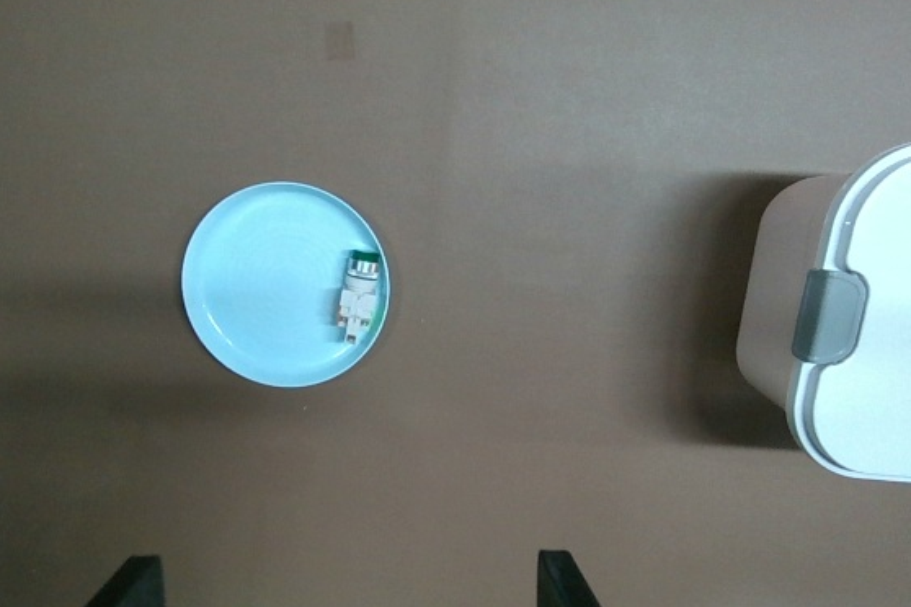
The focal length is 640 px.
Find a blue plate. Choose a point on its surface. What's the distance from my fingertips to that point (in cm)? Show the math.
Where the fingertips would meet: at (354, 567), depth ≈ 16.4 cm
Blue plate: at (288, 283), depth ≈ 57.6 cm
Forward = object depth − fingertip depth = 57.6 − 16.4 = 41.2 cm
Right of the fingertips ≈ -8.6 cm
Down from the fingertips ≈ -10.3 cm
Total distance = √(forward² + right² + down²) = √(41.2² + (-8.6)² + (-10.3)²) = 43.3 cm
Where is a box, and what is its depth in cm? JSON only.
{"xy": [846, 323], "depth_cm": 42.6}
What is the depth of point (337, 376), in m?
0.60
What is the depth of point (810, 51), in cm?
53.1
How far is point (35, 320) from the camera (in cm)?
58.7
